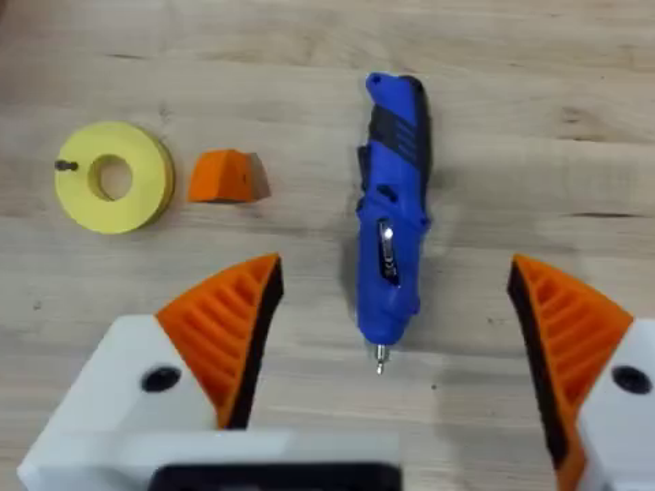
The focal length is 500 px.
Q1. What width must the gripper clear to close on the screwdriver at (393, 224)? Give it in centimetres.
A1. About 5.4 centimetres across.

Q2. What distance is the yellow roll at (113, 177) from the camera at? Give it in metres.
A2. Roughly 0.412 metres.

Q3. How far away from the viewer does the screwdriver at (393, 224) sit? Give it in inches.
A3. It's 14.6 inches away.

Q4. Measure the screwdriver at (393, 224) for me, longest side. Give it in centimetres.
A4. It measures roughly 20.5 centimetres.

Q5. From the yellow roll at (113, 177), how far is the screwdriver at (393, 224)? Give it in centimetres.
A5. I get 23.7 centimetres.

